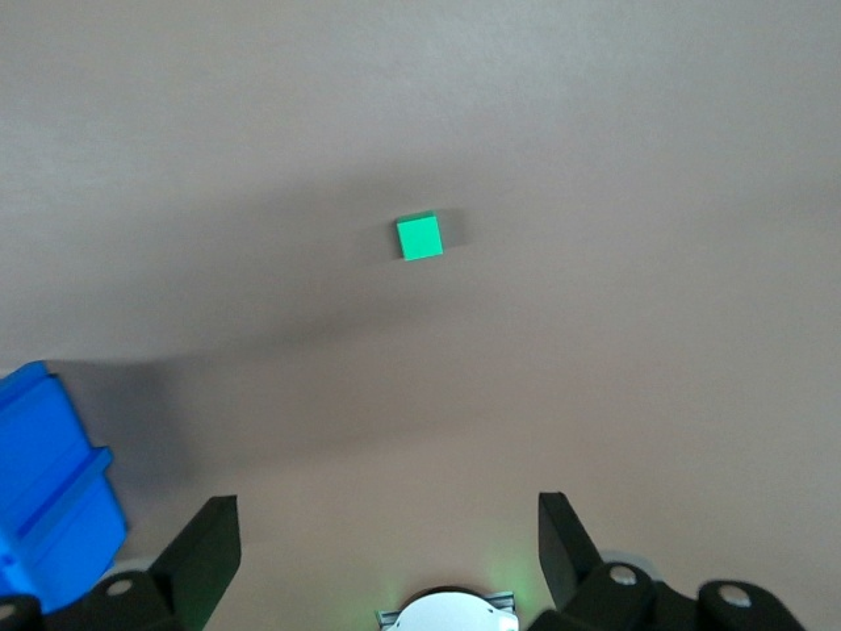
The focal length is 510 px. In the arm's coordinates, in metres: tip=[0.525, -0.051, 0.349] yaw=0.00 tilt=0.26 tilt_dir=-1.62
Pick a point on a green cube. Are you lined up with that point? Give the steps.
Green cube: pixel (418, 233)
Spot straight below the gripper: (412, 252)
Error right in the picture ≈ 0.005 m
Error up in the picture ≈ 0.018 m
Picture right, in the arm's axes = (cos(yaw), sin(yaw)) = (cos(0.00), sin(0.00)) = (1.000, 0.000)
Picture up, in the arm's axes = (-sin(yaw), cos(yaw)) = (0.000, 1.000)
Move = error right × picture right + error up × picture up = 0.005 × (1.000, 0.000) + 0.018 × (0.000, 1.000) = (0.005, 0.018) m
Target = tip + move = (0.525, -0.051) + (0.005, 0.018) = (0.530, -0.033) m
Distance to move = √(0.005² + 0.018²) = 0.019 m
Lined up (within 0.02 m)? 0.019 < 0.02, so yes
